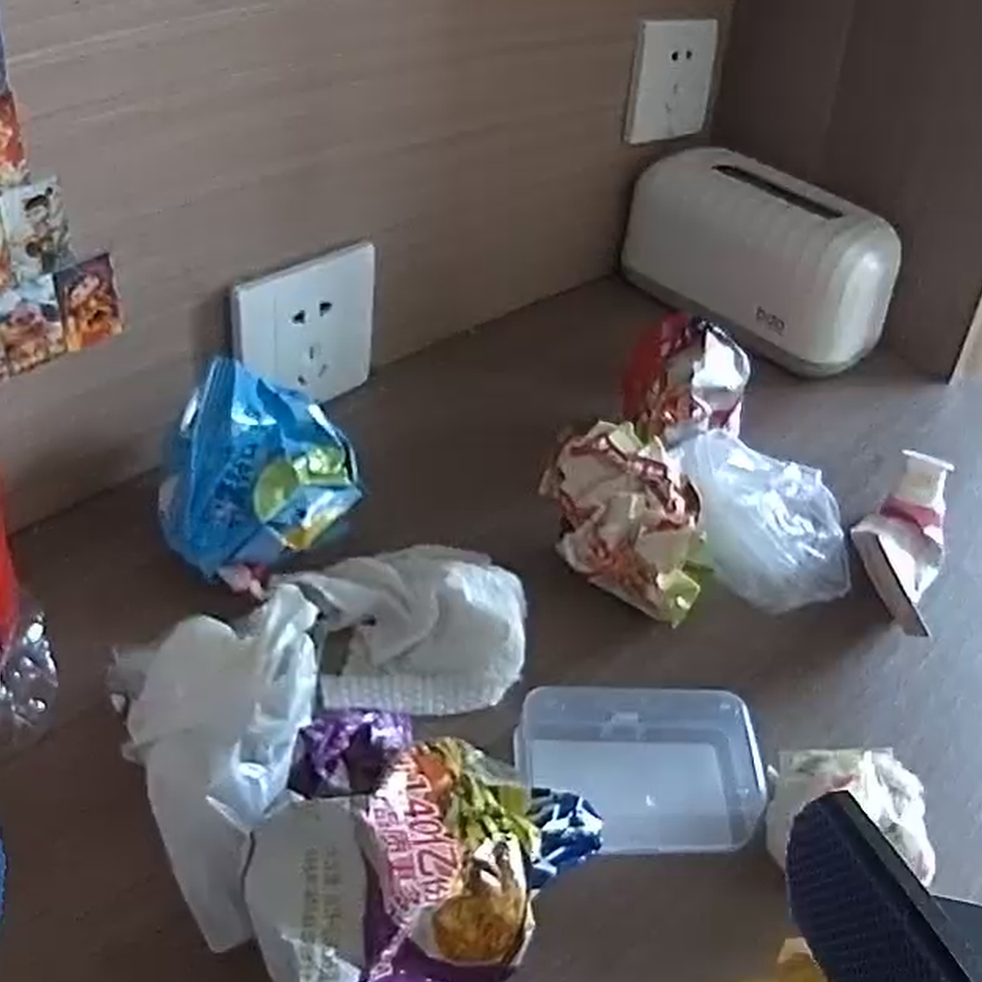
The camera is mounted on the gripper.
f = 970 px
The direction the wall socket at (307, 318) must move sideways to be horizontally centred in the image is right.
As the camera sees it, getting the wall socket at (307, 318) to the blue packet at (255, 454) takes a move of 1 cm left, 8 cm down and 8 cm back.
